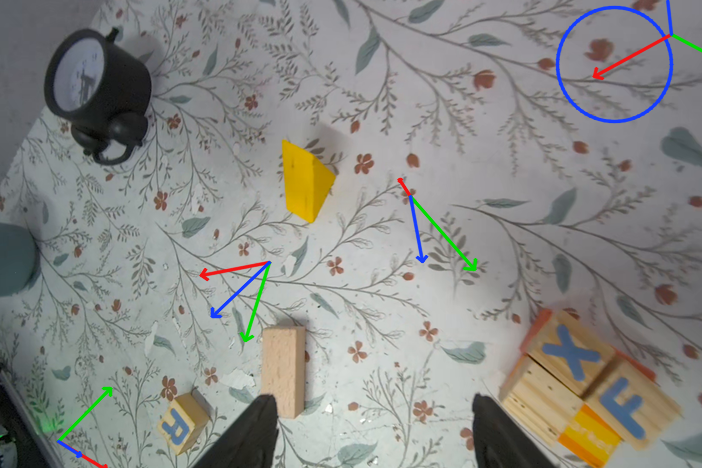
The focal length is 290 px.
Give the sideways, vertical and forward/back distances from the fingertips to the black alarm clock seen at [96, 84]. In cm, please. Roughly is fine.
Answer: Head 27 centimetres left, 10 centimetres up and 26 centimetres forward.
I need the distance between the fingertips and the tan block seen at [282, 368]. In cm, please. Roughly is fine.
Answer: Roughly 14 centimetres.
